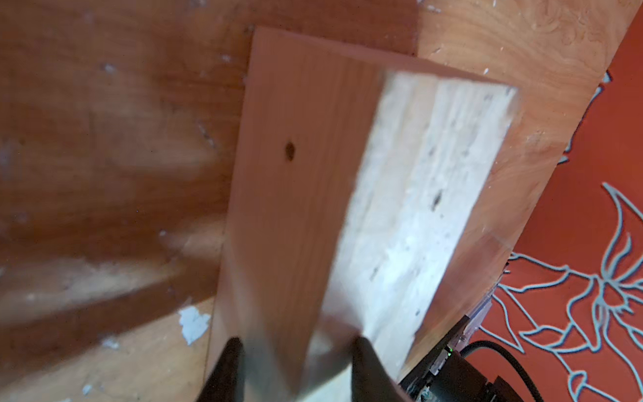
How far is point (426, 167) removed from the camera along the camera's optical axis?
8.1cm

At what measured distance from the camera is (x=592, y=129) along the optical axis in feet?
1.99

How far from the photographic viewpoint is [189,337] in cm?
10.8

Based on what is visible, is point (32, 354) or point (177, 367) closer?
point (32, 354)

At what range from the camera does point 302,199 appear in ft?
0.24

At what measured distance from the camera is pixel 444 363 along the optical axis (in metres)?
0.49

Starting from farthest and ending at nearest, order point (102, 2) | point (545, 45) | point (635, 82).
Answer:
point (635, 82), point (545, 45), point (102, 2)

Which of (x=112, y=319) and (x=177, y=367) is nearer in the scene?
(x=112, y=319)

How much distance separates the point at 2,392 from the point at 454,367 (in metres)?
0.51

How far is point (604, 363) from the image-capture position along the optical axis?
0.66 m

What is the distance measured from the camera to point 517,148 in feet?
1.05

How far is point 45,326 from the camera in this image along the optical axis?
2.82 inches

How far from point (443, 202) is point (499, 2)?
0.396ft

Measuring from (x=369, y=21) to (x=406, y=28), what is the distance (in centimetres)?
2.2

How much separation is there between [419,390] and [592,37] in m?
0.44

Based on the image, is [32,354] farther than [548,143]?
No

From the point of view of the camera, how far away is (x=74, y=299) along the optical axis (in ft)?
0.24

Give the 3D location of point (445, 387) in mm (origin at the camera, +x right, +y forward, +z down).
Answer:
(162, 479, 229)

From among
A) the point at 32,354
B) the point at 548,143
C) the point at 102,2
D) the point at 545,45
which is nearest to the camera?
the point at 102,2

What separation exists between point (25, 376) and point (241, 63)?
3.27 inches

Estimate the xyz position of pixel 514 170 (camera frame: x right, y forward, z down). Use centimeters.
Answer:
(19.4, 34.9, -3.1)

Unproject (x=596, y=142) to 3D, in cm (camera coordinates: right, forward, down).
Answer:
(47.8, 60.7, -9.9)
